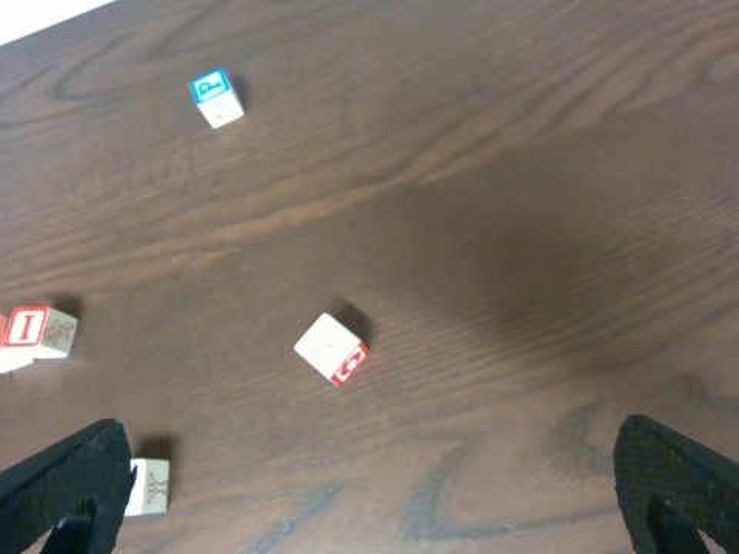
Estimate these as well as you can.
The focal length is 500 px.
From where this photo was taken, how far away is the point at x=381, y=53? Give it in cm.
~42.4 cm.
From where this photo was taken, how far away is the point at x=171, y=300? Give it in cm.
~36.7 cm.
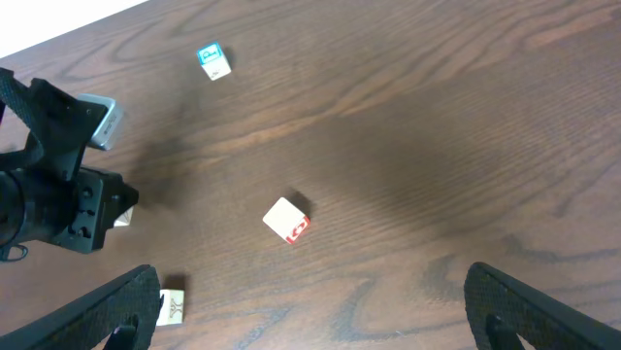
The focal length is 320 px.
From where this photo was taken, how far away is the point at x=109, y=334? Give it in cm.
~7.9 cm.
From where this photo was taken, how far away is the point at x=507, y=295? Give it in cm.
~7.3 cm.
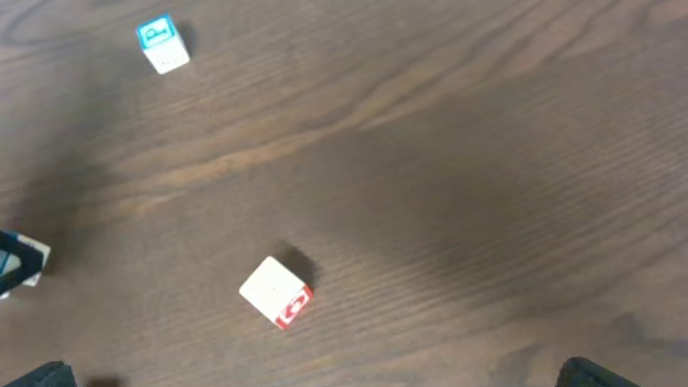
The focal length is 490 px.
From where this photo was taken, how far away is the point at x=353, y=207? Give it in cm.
~34.5 cm.
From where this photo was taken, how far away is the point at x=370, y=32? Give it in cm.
~41.1 cm.
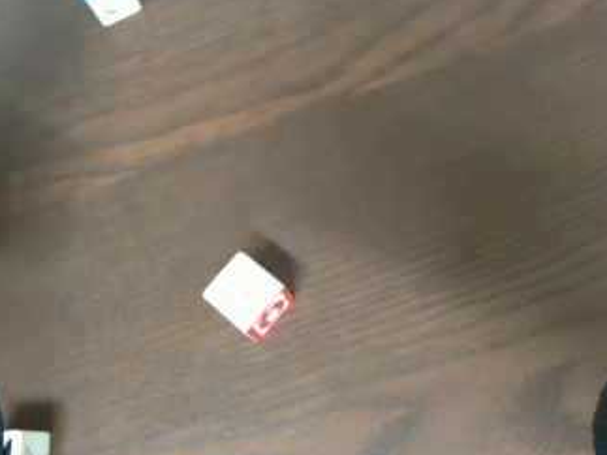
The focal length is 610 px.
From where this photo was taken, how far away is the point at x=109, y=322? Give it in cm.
~33.9 cm.
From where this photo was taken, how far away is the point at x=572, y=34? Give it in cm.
~35.4 cm.
